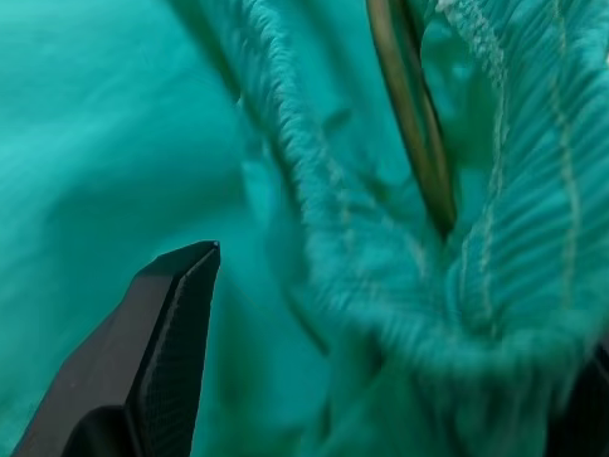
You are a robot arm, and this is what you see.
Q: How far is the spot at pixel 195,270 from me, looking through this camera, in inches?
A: It's 3.2 inches away.
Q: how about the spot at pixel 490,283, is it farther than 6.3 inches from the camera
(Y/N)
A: N.
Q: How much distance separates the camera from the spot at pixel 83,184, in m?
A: Around 0.101 metres.
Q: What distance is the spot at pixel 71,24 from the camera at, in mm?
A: Looks like 114 millimetres.
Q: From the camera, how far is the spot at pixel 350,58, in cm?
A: Somewhere near 11.6 centimetres.
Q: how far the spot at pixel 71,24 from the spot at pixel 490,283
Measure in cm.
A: 10.8 centimetres or so.
